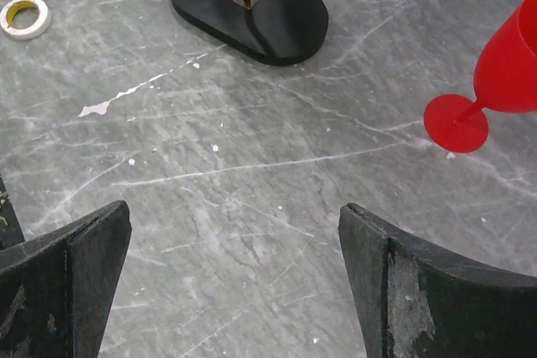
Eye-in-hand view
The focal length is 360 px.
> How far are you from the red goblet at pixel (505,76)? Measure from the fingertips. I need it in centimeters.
26.8 cm
